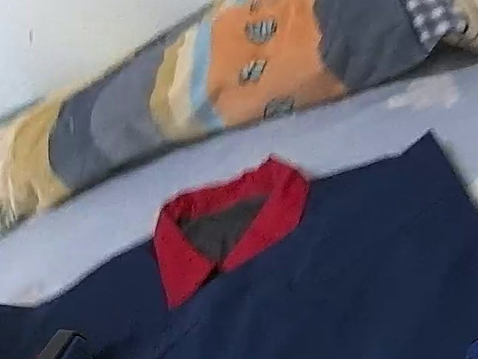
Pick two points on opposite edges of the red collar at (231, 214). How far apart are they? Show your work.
True size ≈ 17.3 cm
Edges: (158, 263), (299, 171)
Apparent size = √((299 − 158)² + (263 − 171)²) = 168 px
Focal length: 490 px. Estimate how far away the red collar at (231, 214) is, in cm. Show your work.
Distance = focal length × true size ÷ apparent size = 490 × 17.3 ÷ 168 = 50.5 cm
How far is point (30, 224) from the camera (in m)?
0.821
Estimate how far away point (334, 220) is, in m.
0.422
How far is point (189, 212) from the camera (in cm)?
54.3
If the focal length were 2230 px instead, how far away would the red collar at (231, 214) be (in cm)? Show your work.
Distance = focal length × true size ÷ apparent size = 2230 × 17.3 ÷ 168 = 229.6 cm
